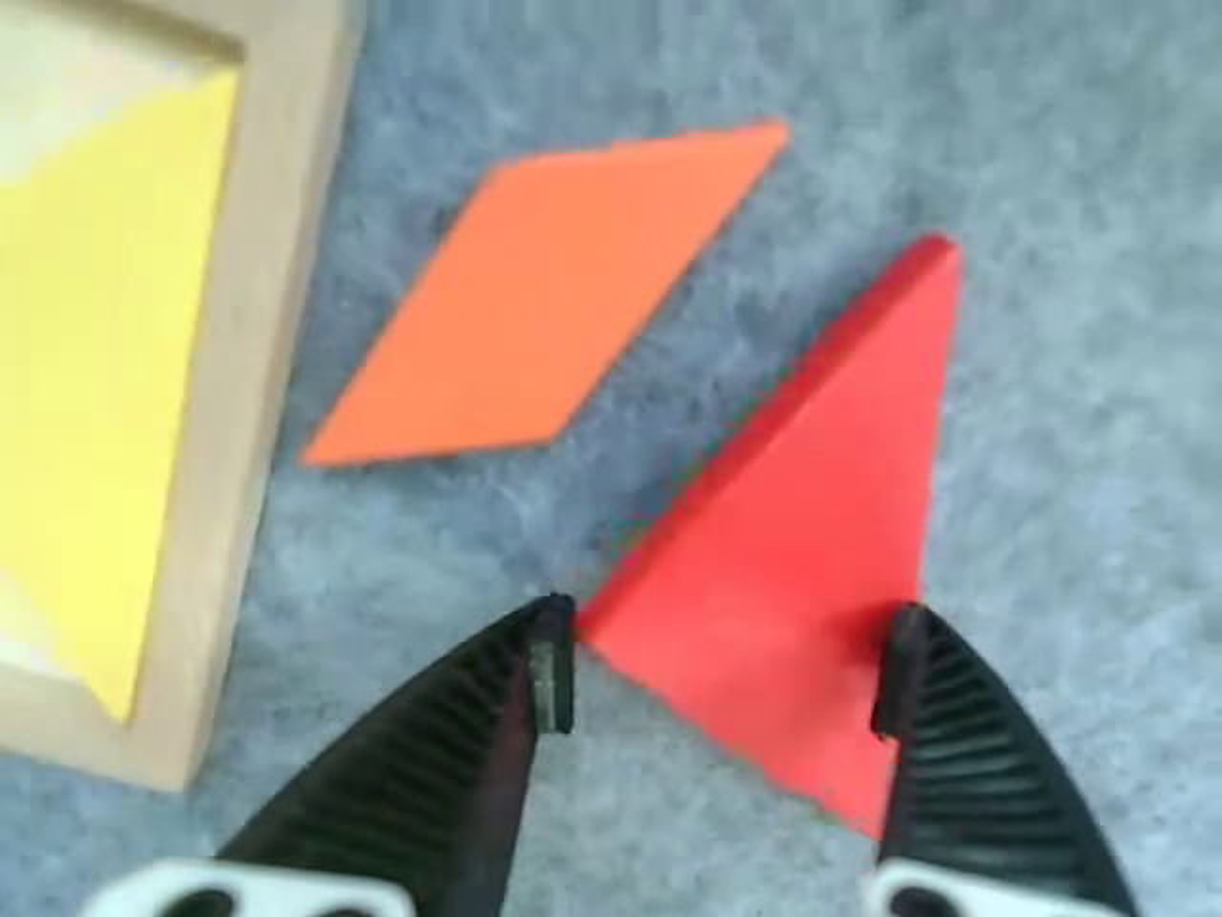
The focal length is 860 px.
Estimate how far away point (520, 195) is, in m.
0.10
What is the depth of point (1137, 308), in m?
0.11
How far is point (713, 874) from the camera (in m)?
0.15
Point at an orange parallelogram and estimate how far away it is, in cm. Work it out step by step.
Pixel: (545, 295)
Edges: (453, 223), (619, 353)
Size in the image = sqrt((619 - 453)^2 + (353 - 223)^2) = 211 px
Real size: about 2.5 cm
Distance from the camera = focal length * real size / size in the image = 860 * 2.5 / 211 = 10.2 cm
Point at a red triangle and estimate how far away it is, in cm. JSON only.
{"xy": [812, 554], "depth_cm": 11.7}
